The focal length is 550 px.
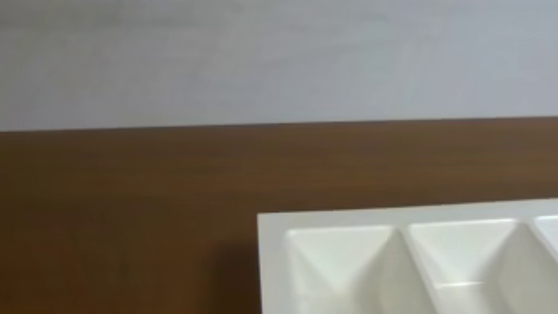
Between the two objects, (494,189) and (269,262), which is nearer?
(269,262)

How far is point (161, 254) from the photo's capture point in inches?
16.02

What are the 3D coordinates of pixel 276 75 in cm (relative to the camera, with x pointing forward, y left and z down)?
(59.0, 0.3, -8.6)

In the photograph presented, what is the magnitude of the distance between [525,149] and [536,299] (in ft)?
0.847

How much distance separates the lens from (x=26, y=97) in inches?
23.23

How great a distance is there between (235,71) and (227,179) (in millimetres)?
137

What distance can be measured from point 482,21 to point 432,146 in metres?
0.141

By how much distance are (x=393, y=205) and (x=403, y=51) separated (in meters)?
0.198

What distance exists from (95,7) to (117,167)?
0.163 meters

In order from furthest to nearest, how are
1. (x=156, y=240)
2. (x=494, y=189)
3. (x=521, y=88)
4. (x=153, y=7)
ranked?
1. (x=521, y=88)
2. (x=153, y=7)
3. (x=494, y=189)
4. (x=156, y=240)

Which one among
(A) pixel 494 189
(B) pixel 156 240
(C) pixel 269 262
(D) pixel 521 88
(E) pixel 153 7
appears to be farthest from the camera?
(D) pixel 521 88

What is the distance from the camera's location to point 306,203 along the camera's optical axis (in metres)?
0.468

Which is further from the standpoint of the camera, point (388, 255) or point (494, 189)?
point (494, 189)

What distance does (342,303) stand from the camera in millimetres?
354

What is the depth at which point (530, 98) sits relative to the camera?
0.611m

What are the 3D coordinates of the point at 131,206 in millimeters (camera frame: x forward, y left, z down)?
(467, 126, 43)

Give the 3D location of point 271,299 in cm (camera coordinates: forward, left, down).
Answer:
(28.7, 0.4, 7.6)

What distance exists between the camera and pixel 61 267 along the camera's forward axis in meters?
0.395

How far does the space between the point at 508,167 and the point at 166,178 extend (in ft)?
1.053

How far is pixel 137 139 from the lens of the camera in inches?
23.07

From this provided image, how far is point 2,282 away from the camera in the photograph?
380 millimetres

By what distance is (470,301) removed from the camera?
1.167 ft

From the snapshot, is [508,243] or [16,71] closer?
[508,243]
